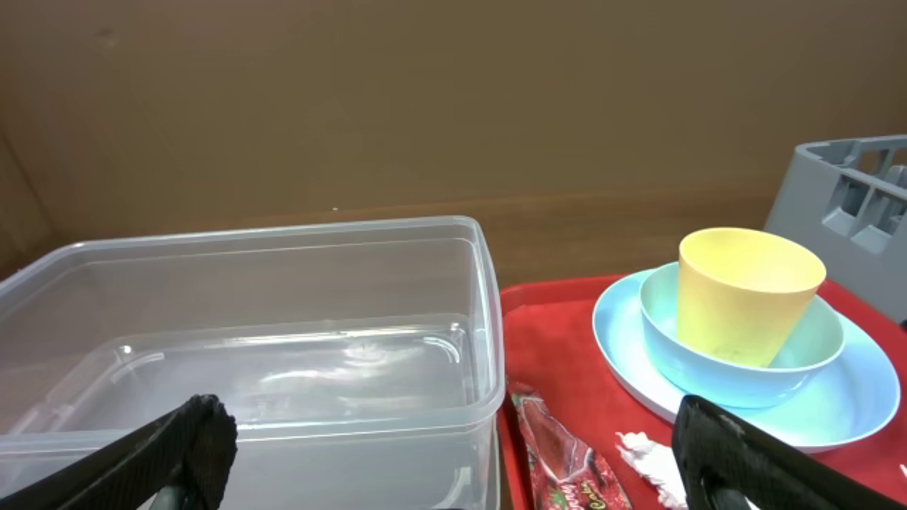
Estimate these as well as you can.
[request] For a grab at the centre of this view, which way would the grab be too far relative to the yellow cup, left or right?
Options: left | right
[reply] left
[request] Would a person facing the camera see the red snack wrapper to the right of the yellow cup?
Options: no | yes
[reply] yes
